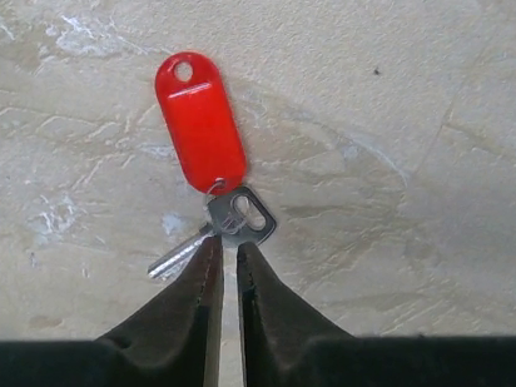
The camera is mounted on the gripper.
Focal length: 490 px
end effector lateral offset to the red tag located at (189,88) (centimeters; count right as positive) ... -1.2
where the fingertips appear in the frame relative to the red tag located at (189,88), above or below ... below
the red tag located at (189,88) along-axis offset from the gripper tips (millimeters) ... 45
